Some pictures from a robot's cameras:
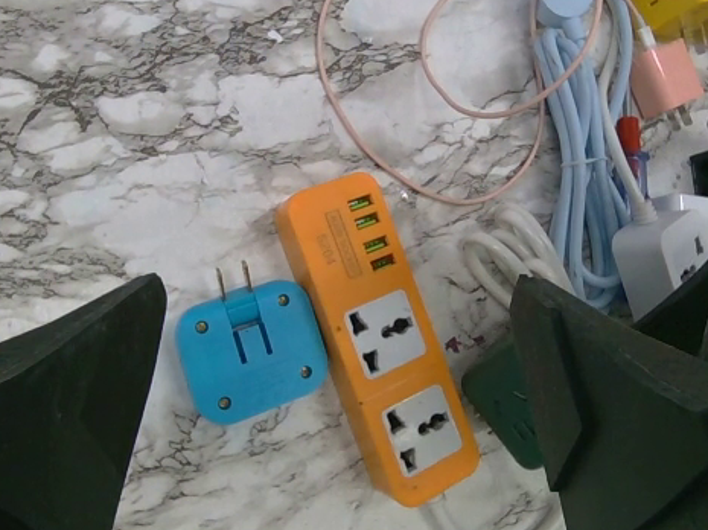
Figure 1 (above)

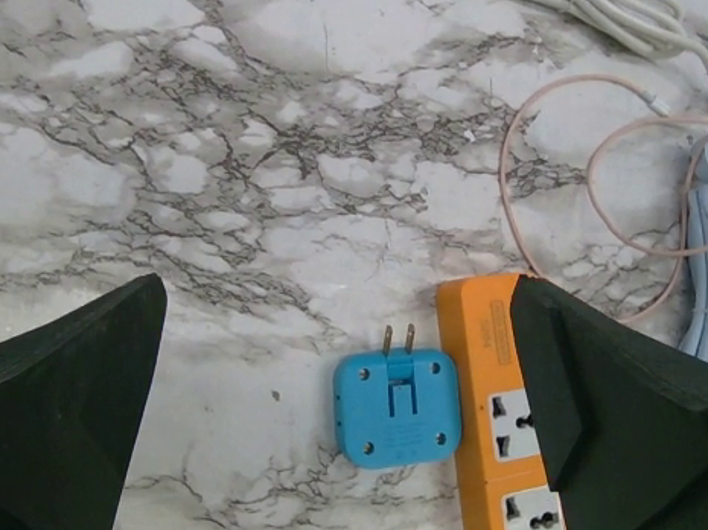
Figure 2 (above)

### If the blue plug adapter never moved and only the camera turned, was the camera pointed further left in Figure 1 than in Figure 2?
no

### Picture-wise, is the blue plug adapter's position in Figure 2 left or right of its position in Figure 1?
right

